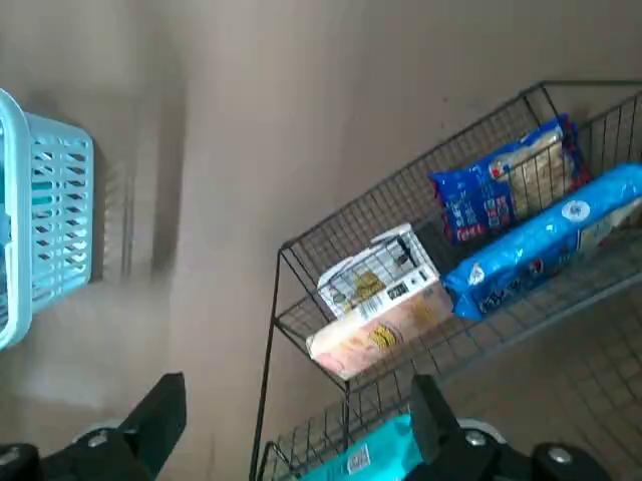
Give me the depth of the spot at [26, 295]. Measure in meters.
The camera is 0.469 m from the spot at [26, 295].
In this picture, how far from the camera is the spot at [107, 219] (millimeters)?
The camera is 628 mm from the spot at [107, 219].
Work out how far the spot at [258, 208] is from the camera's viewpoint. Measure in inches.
It's about 23.6 in away.
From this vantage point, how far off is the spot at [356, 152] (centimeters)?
It's about 56.9 cm away.
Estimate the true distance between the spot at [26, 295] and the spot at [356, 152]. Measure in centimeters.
approx 46.6 cm
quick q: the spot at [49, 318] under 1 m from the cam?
Yes.
